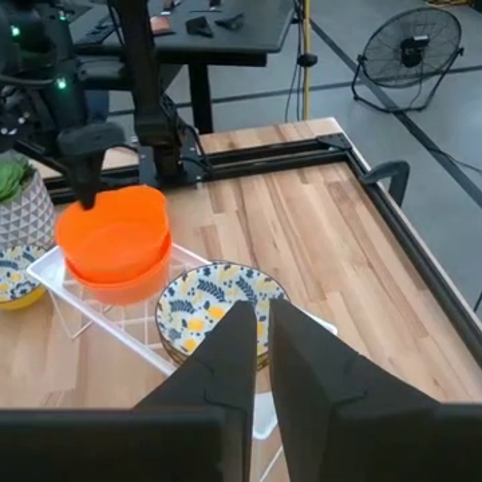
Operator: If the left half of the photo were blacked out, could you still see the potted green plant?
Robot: No.
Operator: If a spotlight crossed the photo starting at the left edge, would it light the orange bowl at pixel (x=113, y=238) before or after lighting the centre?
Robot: Before.
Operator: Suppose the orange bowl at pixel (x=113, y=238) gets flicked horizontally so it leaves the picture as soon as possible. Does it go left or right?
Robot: Left.
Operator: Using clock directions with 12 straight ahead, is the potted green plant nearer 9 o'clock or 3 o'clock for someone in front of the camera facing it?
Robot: 3 o'clock.
